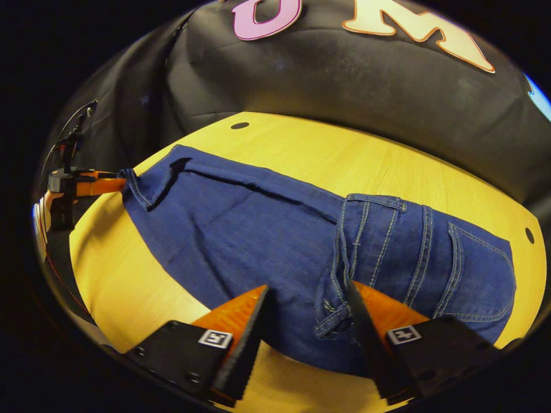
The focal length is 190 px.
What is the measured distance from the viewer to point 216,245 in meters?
0.21

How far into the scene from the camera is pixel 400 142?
371mm

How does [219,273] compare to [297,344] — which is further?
[219,273]

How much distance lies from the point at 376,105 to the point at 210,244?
1.556 feet

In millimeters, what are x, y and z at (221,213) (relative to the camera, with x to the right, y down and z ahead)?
(-74, 11, 246)

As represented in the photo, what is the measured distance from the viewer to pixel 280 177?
28.0 cm

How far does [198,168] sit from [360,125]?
1.353 ft

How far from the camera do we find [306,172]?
314 mm

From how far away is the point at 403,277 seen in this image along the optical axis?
10.8 cm

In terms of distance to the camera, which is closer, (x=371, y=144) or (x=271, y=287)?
(x=271, y=287)

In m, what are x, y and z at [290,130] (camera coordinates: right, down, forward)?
(0.032, -0.231, 0.455)

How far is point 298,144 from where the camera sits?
0.39 m

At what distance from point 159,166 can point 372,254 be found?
47.6cm

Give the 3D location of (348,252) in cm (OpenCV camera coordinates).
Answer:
(6.2, 4.6, 14.7)

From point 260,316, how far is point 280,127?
50.2 centimetres

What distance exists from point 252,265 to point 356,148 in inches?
13.45

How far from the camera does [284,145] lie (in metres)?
0.39

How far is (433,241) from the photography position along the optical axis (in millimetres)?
118

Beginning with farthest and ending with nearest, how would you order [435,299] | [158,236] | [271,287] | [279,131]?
[279,131]
[158,236]
[271,287]
[435,299]

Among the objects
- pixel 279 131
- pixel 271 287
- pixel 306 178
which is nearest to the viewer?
pixel 271 287

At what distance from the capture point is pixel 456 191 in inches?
9.09

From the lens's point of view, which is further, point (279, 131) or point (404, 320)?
point (279, 131)

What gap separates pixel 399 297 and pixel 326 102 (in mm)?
516
